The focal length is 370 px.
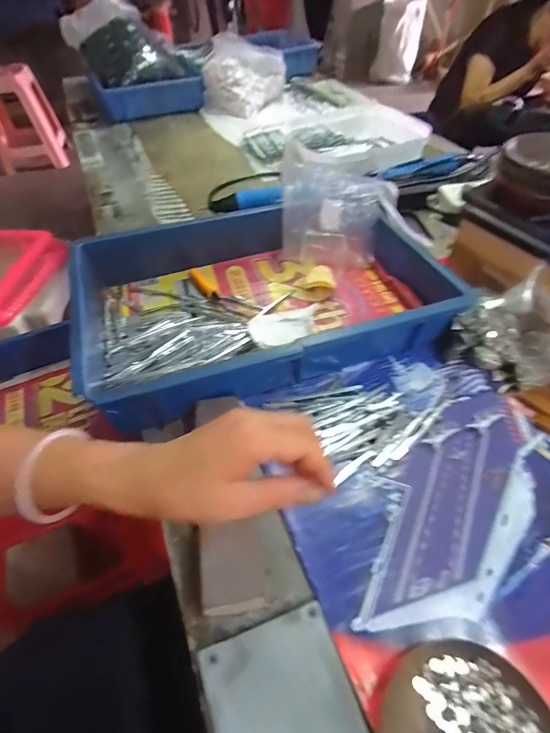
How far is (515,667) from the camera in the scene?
0.875 ft

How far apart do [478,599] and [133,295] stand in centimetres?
51.9

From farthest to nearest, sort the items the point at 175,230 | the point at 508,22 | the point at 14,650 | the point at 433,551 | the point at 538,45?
the point at 508,22
the point at 538,45
the point at 175,230
the point at 14,650
the point at 433,551

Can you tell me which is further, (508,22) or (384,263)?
(508,22)

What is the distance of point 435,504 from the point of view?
13.61 inches

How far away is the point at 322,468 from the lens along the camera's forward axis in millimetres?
243

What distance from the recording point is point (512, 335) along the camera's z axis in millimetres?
432

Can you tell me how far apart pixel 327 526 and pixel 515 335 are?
0.306m

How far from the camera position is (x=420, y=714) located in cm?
24.7

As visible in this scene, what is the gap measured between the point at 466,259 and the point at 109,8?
1.248m

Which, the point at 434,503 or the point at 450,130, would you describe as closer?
the point at 434,503

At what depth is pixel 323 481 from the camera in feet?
0.803

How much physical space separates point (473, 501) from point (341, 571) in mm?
141

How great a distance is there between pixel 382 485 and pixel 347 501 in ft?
0.128

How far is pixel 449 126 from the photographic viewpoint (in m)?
1.483

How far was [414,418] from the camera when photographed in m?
0.404

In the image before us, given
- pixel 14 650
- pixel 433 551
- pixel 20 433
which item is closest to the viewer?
pixel 20 433

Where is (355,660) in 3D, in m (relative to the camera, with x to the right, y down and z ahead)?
(0.057, 0.210, 0.268)

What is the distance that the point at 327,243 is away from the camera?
1.835ft

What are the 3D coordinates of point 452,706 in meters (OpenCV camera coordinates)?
(0.118, 0.226, 0.249)

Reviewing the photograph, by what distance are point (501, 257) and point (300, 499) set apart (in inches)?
18.56

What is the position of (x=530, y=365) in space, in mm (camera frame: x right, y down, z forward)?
(286, -1, 419)

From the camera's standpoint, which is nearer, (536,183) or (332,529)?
(332,529)
